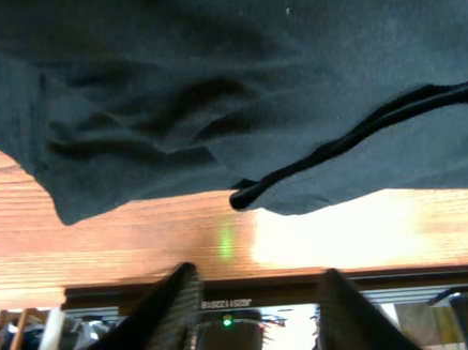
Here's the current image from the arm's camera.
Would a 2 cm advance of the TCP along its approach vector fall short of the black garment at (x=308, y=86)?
Yes.
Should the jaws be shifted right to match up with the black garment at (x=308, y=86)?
Yes.
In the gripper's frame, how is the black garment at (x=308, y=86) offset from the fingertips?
Right by 1.8 cm, up by 4.0 cm and forward by 5.3 cm.
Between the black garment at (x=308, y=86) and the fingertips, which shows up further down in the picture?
The fingertips.
